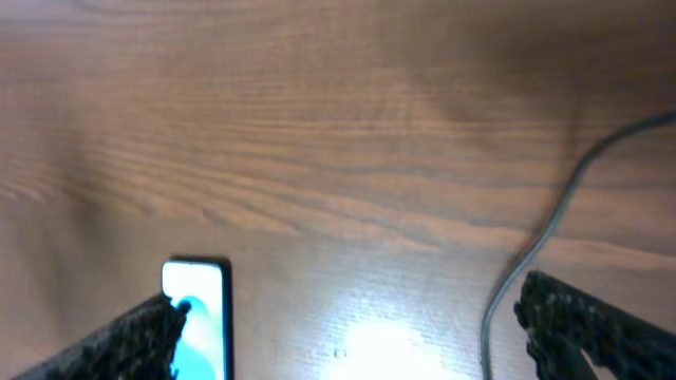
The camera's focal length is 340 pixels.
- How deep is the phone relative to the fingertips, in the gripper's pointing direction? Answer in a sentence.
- Moving straight along its axis, the tool tip reaches the level of the phone after 17.0 centimeters.
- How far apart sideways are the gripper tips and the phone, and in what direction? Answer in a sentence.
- The left-right offset of the phone with respect to the end effector is 12.4 centimeters left.
